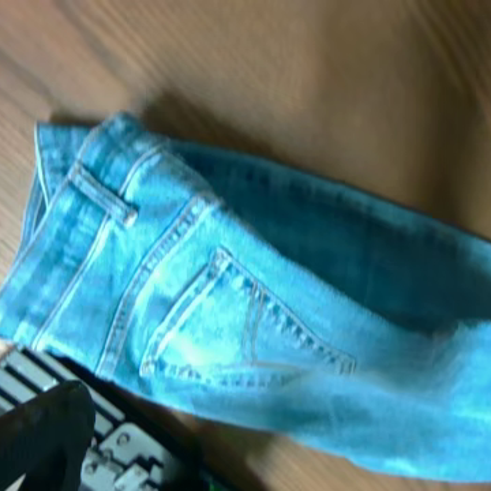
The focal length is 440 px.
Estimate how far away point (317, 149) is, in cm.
36.0
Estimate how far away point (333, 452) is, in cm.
39.6
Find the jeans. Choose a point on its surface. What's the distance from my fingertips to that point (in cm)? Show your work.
Where the fingertips would meet: pixel (299, 402), depth ~ 9.5 cm
Jeans: pixel (145, 268), depth ~ 29.3 cm
Ahead = object depth - fingertip depth = 29.3 - 9.5 = 19.8 cm
Right of the fingertips ~ -10.4 cm
Down from the fingertips ~ -1.9 cm
Straight-line distance = sqrt(ahead**2 + right**2 + down**2) = sqrt(19.8**2 + (-10.4)**2 + (-1.9)**2) = 22.4 cm
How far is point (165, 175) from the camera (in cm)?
27.7
